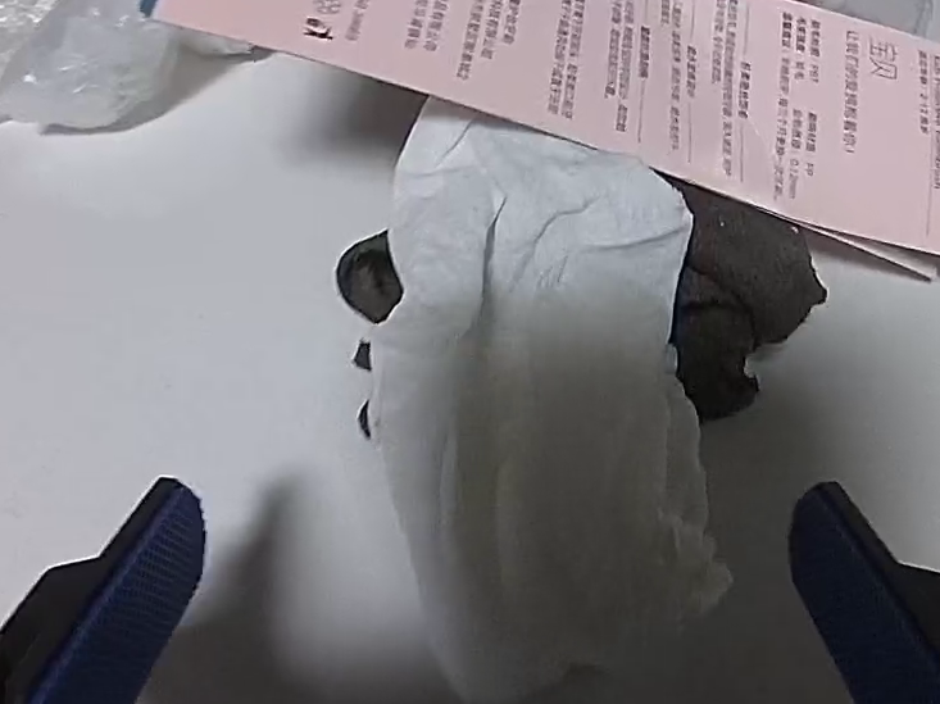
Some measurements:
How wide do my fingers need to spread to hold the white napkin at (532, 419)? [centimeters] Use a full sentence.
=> From the image, the width of the white napkin at (532, 419) is estimated at 5.0 cm.
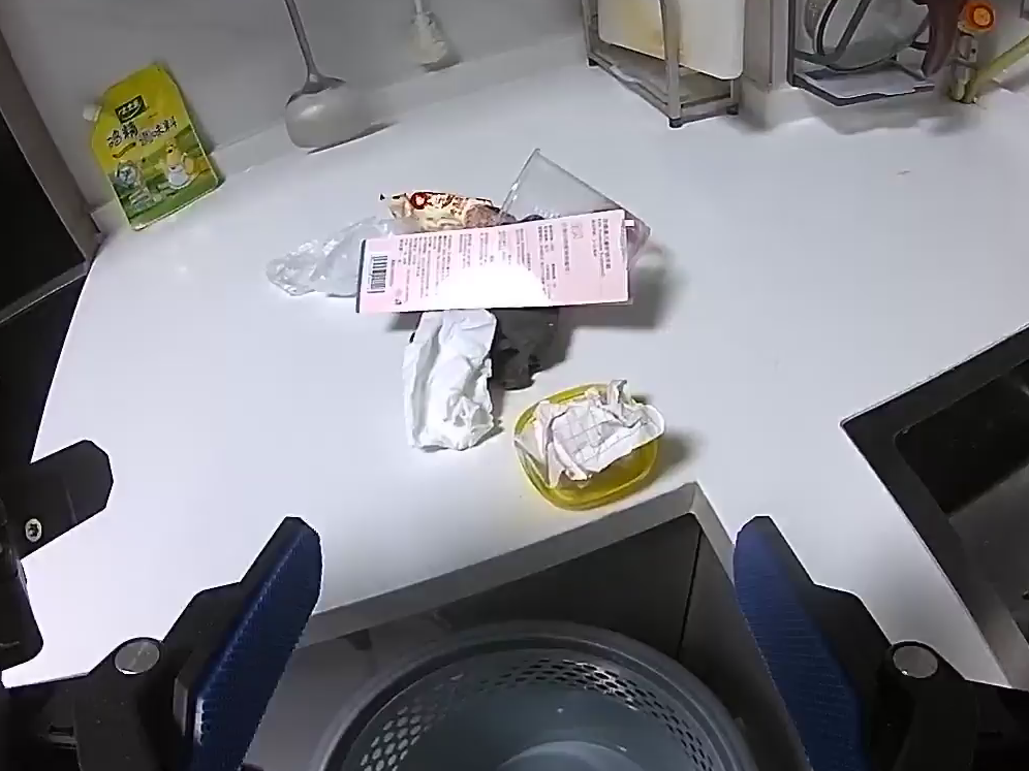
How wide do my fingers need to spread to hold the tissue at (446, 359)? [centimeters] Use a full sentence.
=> From the image, the width of the tissue at (446, 359) is estimated at 5.0 cm.
